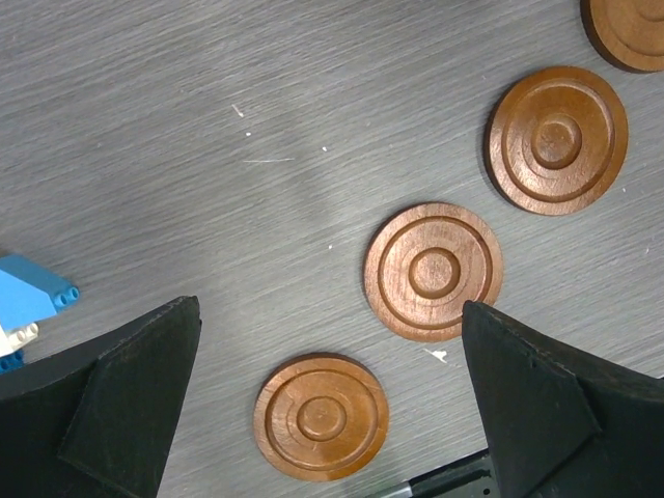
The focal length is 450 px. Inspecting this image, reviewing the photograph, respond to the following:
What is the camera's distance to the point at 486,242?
0.342m

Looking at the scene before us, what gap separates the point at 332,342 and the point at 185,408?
12.9cm

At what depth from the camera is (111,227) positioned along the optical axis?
0.329 metres

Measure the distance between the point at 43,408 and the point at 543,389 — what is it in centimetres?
9.1

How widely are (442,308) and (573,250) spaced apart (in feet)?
0.388

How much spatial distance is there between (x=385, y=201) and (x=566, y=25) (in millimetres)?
186

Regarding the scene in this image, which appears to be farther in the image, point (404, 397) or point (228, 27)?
point (404, 397)

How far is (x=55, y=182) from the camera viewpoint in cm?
32.0

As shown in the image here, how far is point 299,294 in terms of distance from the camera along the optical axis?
1.144 ft

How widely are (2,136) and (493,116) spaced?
13.76 inches

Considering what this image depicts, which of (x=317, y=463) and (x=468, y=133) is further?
(x=317, y=463)

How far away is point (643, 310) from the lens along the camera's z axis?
1.226 feet

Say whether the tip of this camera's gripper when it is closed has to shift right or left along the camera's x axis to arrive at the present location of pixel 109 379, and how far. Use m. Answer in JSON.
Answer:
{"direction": "left", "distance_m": 0.044}

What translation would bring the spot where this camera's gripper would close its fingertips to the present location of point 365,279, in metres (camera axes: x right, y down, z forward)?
(0.027, 0.005, 0.192)

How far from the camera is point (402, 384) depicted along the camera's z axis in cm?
36.9

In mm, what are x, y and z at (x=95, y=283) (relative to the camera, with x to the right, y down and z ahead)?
(-176, 26, 336)

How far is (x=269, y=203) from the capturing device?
0.335m

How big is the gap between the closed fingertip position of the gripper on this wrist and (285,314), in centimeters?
20.7

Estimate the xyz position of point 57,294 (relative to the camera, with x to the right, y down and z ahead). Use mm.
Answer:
(-191, 31, 312)

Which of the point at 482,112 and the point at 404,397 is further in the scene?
the point at 404,397

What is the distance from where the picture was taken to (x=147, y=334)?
108 mm

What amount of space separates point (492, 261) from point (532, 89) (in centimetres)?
13.0

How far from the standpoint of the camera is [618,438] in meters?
0.066

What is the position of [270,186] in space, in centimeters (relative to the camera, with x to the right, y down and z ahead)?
(-4.5, -4.6, 33.2)

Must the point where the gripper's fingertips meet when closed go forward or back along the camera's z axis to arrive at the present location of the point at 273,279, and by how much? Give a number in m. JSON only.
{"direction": "forward", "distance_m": 0.196}
